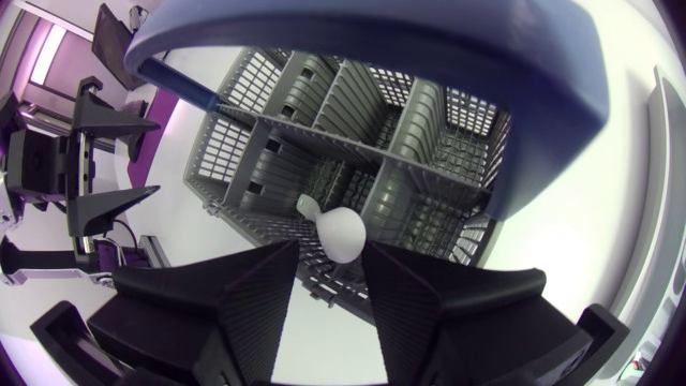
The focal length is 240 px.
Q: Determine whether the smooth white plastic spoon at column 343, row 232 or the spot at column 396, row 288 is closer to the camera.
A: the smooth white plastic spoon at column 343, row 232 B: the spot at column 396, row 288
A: B
